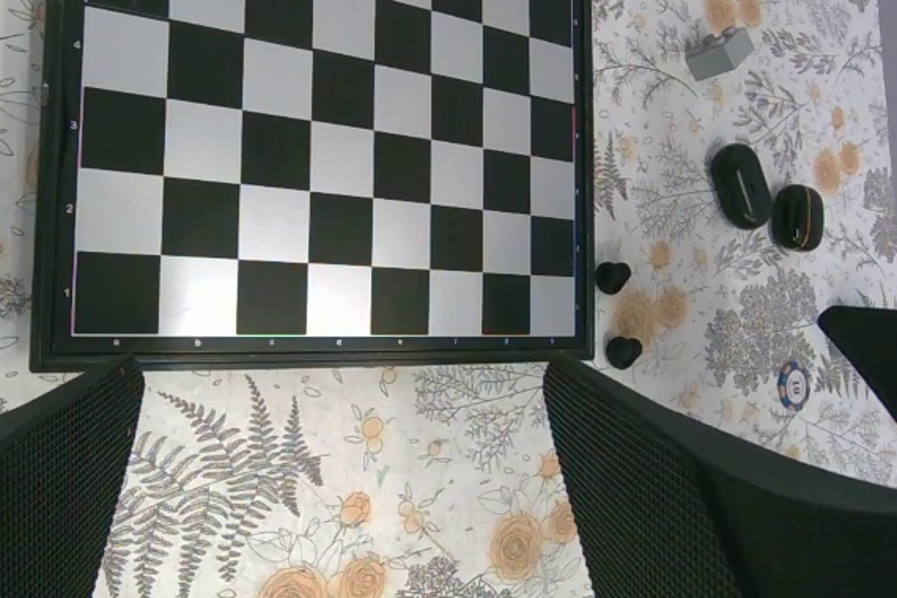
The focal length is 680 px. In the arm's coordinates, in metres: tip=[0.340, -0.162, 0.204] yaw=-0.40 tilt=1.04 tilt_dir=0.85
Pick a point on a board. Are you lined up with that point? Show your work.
Board: pixel (312, 184)
Going straight down, the gripper lands at: (168, 348)
Error right in the picture ~ 0.067 m
Error up in the picture ~ 0.080 m
Picture right, in the arm's axes = (cos(yaw), sin(yaw)) = (cos(-0.40), sin(-0.40)) = (0.921, -0.389)
Picture up, in the arm's axes = (-sin(yaw), cos(yaw)) = (0.389, 0.921)
Move = error right * picture right + error up * picture up = 0.067 * (0.921, -0.389) + 0.080 * (0.389, 0.921) = (0.093, 0.048) m
New position = tip + move = (0.340, -0.162) + (0.093, 0.048) = (0.433, -0.114) m
Length of the move = sqrt(0.093**2 + 0.048**2) = 0.105 m
Lined up (within 0.02 m)? 0.105 >= 0.02, so no
